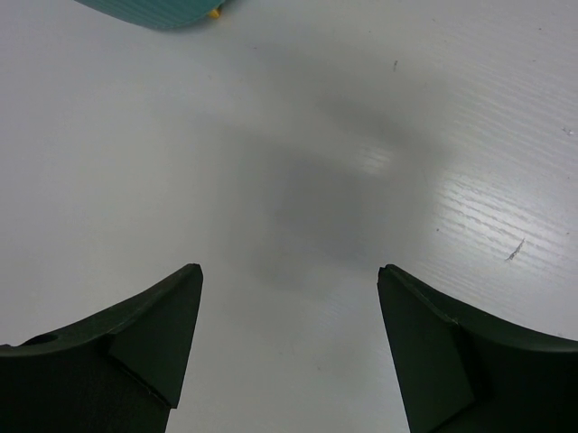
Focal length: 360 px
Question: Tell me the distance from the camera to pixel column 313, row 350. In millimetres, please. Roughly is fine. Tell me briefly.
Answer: Close to 257 millimeters.

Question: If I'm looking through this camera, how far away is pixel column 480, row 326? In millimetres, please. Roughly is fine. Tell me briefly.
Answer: 83 millimeters.

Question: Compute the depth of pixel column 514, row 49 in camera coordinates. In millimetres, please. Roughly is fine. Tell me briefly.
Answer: 192 millimeters from the camera.

